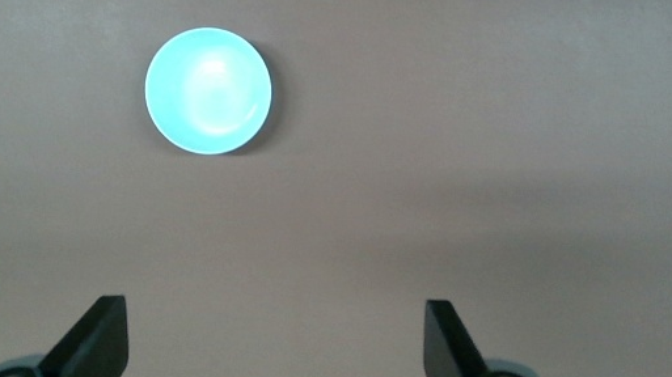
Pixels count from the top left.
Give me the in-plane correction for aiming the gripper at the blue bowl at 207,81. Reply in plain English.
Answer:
Needs 3.7 inches to the left and 2.5 inches up to point at the blue bowl at 207,81.
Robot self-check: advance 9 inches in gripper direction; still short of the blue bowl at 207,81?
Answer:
Yep.
